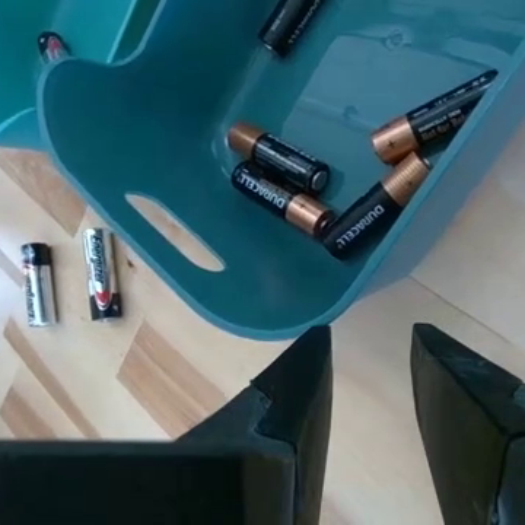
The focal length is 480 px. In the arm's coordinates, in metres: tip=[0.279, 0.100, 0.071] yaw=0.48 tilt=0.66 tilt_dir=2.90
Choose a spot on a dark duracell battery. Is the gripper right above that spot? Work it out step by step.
Dark duracell battery: pixel (363, 223)
Where the gripper would land: (452, 327)
Error right in the image ≈ -0.028 m
Error up in the image ≈ 0.038 m
Image right, in the arm's axes = (cos(yaw), sin(yaw)) = (cos(0.48), sin(0.48)) = (0.887, 0.462)
Image up, in the arm's axes = (-sin(yaw), cos(yaw)) = (-0.462, 0.887)
Move = error right × image right + error up × image up = -0.028 × (0.887, 0.462) + 0.038 × (-0.462, 0.887) = (-0.042, 0.021) m
New position = tip + move = (0.279, 0.100) + (-0.042, 0.021) = (0.237, 0.121) m
Distance to move = √((-0.042)² + 0.021²) = 0.047 m
Lined up (within 0.02 m)? 0.047 ≥ 0.02, so no
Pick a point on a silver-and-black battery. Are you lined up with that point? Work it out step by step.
Silver-and-black battery: pixel (35, 250)
Where the gripper would land: (452, 327)
Error right in the image ≈ -0.236 m
Error up in the image ≈ 0.037 m
Image right, in the arm's axes = (cos(yaw), sin(yaw)) = (cos(0.48), sin(0.48)) = (0.887, 0.462)
Image up, in the arm's axes = (-sin(yaw), cos(yaw)) = (-0.462, 0.887)
Move = error right × image right + error up × image up = -0.236 × (0.887, 0.462) + 0.037 × (-0.462, 0.887) = (-0.226, -0.076) m
New position = tip + move = (0.279, 0.100) + (-0.226, -0.076) = (0.053, 0.024) m
Distance to move = √((-0.226)² + (-0.076)²) = 0.238 m
Lined up (within 0.02 m)? 0.238 ≥ 0.02, so no
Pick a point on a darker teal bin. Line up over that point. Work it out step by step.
Darker teal bin: pixel (139, 115)
Where the gripper would land: (452, 327)
Error right in the image ≈ -0.109 m
Error up in the image ≈ 0.083 m
Image right, in the arm's axes = (cos(yaw), sin(yaw)) = (cos(0.48), sin(0.48)) = (0.887, 0.462)
Image up, in the arm's axes = (-sin(yaw), cos(yaw)) = (-0.462, 0.887)
Move = error right × image right + error up × image up = -0.109 × (0.887, 0.462) + 0.083 × (-0.462, 0.887) = (-0.135, 0.023) m
New position = tip + move = (0.279, 0.100) + (-0.135, 0.023) = (0.144, 0.123) m
Distance to move = √((-0.135)² + 0.023²) = 0.137 m
Lined up already (within 0.02 m)? 0.137 ≥ 0.02, so no
